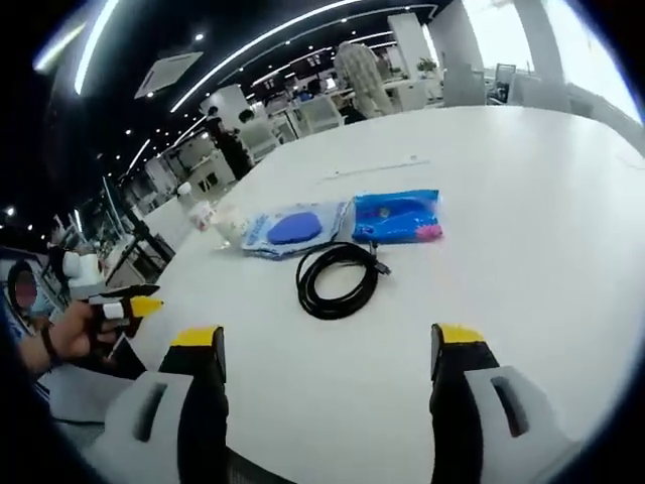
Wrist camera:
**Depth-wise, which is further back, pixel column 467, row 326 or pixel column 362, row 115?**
pixel column 362, row 115

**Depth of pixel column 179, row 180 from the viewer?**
about 4.61 m

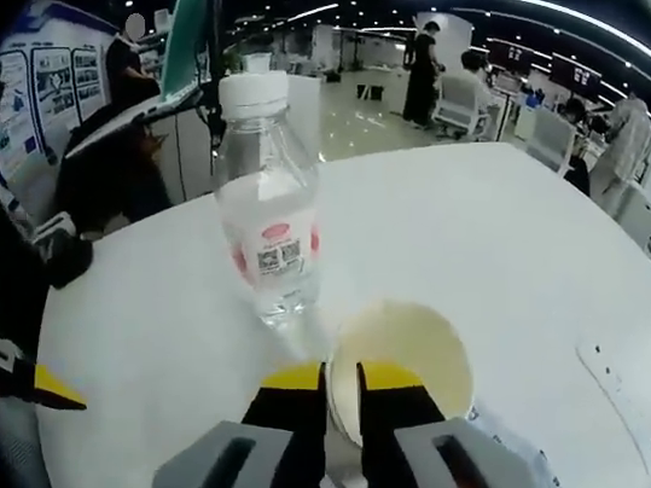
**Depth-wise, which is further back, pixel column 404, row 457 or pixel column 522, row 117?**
pixel column 522, row 117

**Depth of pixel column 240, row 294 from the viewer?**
about 0.22 m

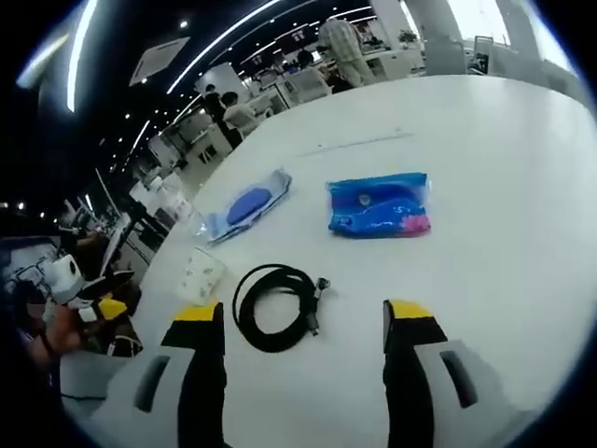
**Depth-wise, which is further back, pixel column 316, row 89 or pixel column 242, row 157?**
pixel column 316, row 89

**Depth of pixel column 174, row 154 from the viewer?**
about 4.53 m

